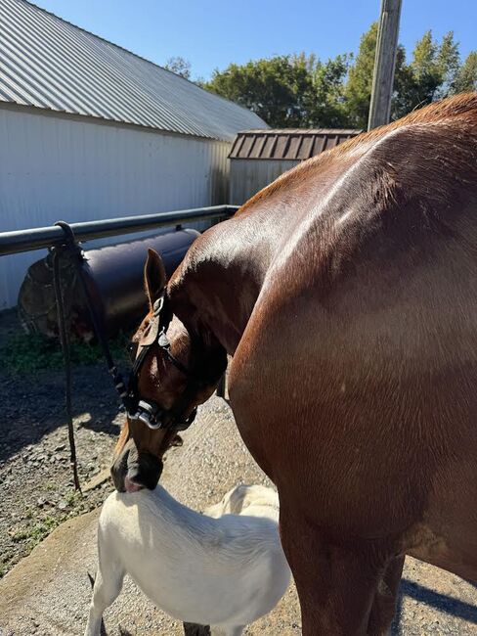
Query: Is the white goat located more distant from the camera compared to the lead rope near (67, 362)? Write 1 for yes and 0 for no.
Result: 0
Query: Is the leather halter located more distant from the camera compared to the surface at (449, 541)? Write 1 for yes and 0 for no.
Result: 1
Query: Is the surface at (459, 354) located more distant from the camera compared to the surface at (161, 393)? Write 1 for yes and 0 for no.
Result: 0
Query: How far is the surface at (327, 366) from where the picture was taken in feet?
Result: 3.9
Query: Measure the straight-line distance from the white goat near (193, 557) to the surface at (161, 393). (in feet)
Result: 1.6
